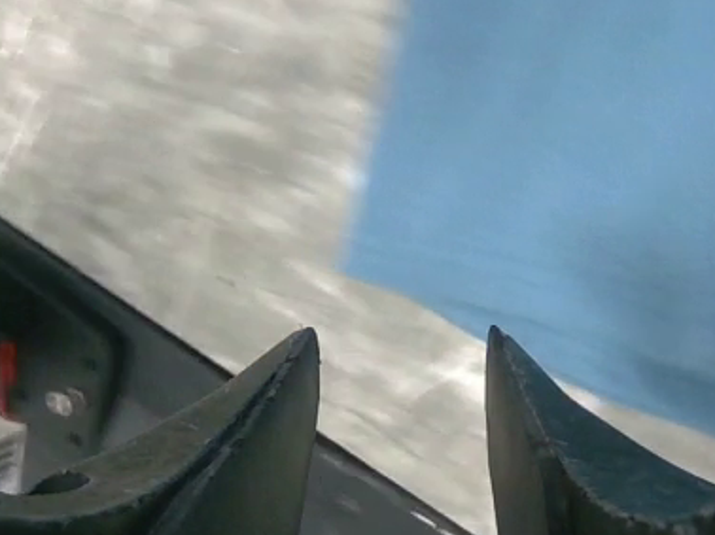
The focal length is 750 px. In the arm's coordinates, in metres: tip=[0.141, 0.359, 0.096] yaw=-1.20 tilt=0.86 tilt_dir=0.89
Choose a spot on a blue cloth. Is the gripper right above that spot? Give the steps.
Blue cloth: at (698, 137)
Spot straight below the gripper: (553, 285)
Error right in the picture ≈ 0.040 m
Error up in the picture ≈ 0.044 m
Picture right, in the arm's axes = (cos(yaw), sin(yaw)) = (cos(-1.20), sin(-1.20)) = (0.362, -0.932)
Picture up, in the arm's axes = (-sin(yaw), cos(yaw)) = (0.932, 0.362)
Move = error right × picture right + error up × picture up = 0.040 × (0.362, -0.932) + 0.044 × (0.932, 0.362) = (0.055, -0.021) m
Target = tip + move = (0.141, 0.359) + (0.055, -0.021) = (0.196, 0.338) m
Length of the move = √(0.055² + (-0.021)²) = 0.059 m
Lined up (within 0.02 m)? 0.059 ≥ 0.02, so no
